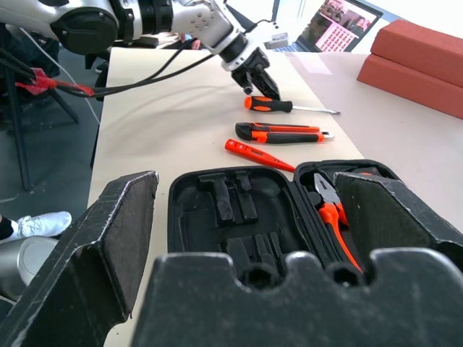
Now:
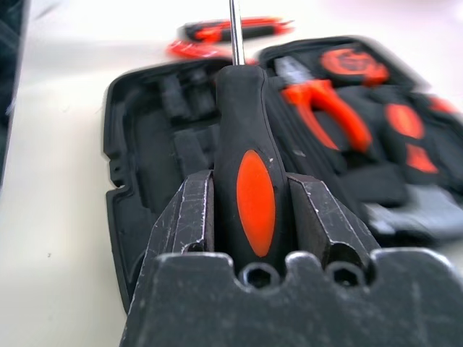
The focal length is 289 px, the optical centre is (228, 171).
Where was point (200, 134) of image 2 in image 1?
[245, 240]
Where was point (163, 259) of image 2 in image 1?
on the gripper
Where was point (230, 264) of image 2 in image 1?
on the gripper
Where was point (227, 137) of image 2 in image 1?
moved
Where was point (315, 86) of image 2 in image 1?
[340, 205]
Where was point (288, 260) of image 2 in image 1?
on the gripper
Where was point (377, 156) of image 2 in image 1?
hidden
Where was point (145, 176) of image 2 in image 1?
hidden
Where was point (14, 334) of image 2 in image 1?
out of view
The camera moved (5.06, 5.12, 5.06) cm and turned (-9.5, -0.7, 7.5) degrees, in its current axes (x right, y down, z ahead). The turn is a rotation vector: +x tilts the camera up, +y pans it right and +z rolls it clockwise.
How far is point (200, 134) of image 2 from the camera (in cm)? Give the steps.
Match in image 1: (245, 240)
Lens distortion: small
Without the rotation = (245, 240) rotated by (9.5, 0.7, -7.5) degrees = (254, 188)
Shift in x = 254 − 200 = 54 px
Pixels from centre = 254 − 228 = 26 px
Depth = (focal length × move right − pixels from centre × move ahead) / shift = (289 × 5.06 − 26 × 5.06) / 54 = (1462.34 − 131.56) / 54 = 1330.78 / 54 = 24.6 cm
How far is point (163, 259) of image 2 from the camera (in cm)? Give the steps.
Match in image 1: it moves with the camera, so can't triangulate
Depth by eye ≈ 5.0 cm
